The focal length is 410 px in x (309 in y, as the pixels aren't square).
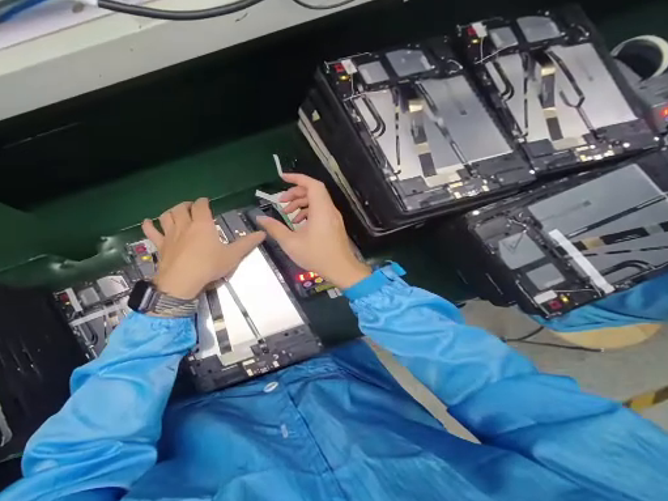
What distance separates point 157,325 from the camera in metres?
0.34

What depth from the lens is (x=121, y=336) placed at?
327 mm

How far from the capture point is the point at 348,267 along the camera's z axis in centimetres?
42.3

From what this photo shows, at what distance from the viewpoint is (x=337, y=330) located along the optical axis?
615 millimetres

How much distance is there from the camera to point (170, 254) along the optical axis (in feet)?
1.26

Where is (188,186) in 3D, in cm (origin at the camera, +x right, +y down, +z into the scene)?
(-28.0, -16.5, 75.2)

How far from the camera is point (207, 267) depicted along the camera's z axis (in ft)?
1.22

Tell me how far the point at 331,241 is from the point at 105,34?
29.3cm

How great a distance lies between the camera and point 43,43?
0.26 m

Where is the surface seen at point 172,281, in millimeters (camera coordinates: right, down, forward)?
(-150, 38, 360)

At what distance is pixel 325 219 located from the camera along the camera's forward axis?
1.385ft

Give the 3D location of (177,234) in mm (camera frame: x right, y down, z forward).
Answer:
(-163, -22, 404)

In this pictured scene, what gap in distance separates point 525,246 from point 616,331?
80.5cm

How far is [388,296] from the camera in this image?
0.41 meters
